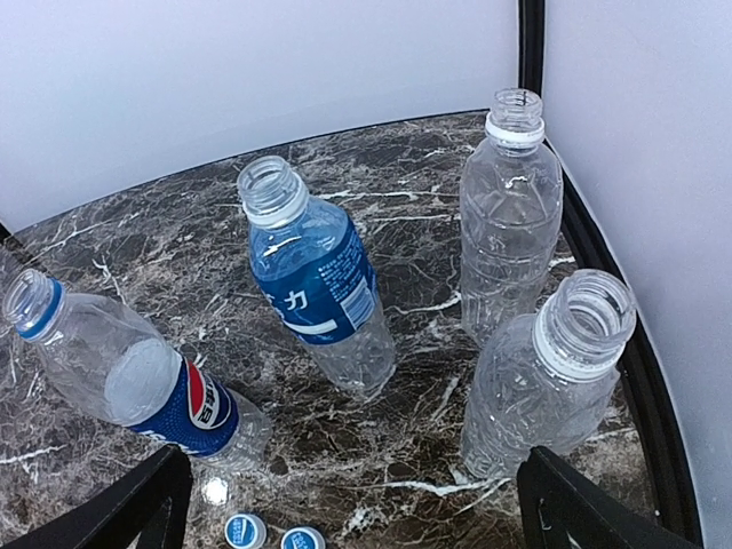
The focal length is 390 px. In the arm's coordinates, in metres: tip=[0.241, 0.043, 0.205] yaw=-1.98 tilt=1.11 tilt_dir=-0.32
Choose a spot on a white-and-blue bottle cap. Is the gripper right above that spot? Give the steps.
White-and-blue bottle cap: pixel (245, 528)
Going straight down, the gripper lands at: (410, 511)
Error right in the picture ≈ -0.125 m
Error up in the picture ≈ -0.017 m
Picture right, in the arm's axes = (cos(yaw), sin(yaw)) = (cos(-1.98), sin(-1.98)) = (-0.398, -0.917)
Picture up, in the arm's axes = (-sin(yaw), cos(yaw)) = (0.917, -0.398)
Move = error right × picture right + error up × picture up = -0.125 × (-0.398, -0.917) + (-0.017) × (0.917, -0.398) = (0.034, 0.121) m
Goal = tip + move = (0.241, 0.043) + (0.034, 0.121) = (0.275, 0.164) m
Distance to move = √(0.034² + 0.121²) = 0.126 m
Lined up (within 0.02 m)? 0.126 ≥ 0.02, so no
